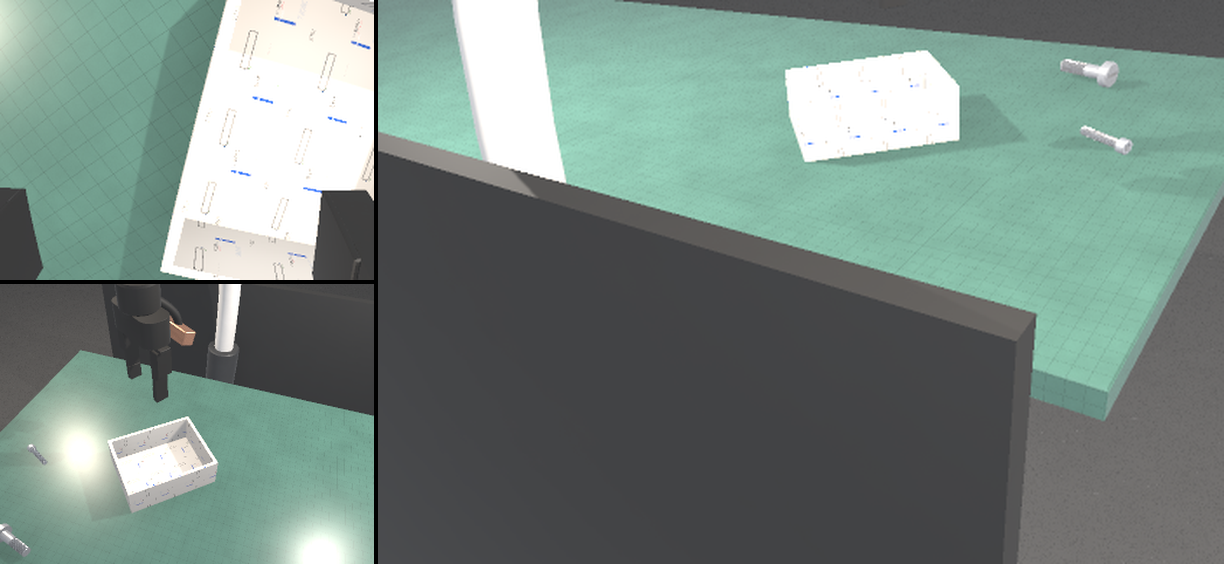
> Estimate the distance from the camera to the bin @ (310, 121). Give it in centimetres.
From the viewpoint of this photo, the bin @ (310, 121) is 25.5 cm away.
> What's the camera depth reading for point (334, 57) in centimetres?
Point (334, 57) has a depth from the camera of 24.1 cm.
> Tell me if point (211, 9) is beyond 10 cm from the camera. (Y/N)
Y
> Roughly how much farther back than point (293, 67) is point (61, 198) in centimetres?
The depth of point (61, 198) exceeds that of point (293, 67) by 4.2 cm.
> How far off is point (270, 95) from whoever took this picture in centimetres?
The picture puts point (270, 95) at a depth of 25.2 cm.
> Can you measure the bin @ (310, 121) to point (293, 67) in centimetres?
In the real scene, the bin @ (310, 121) and point (293, 67) are separated by 3.7 cm, point to point.
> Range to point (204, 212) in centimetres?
The depth of point (204, 212) is 27.9 cm.
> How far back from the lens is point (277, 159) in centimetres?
From the lens, point (277, 159) is about 26.4 cm away.
